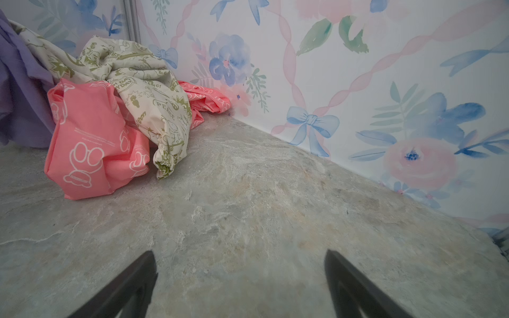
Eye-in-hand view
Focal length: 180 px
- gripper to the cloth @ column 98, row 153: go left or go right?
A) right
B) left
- B) left
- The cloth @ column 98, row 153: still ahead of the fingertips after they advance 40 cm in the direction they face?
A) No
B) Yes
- A) No
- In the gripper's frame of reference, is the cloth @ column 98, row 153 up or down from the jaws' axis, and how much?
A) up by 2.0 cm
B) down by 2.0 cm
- B) down by 2.0 cm
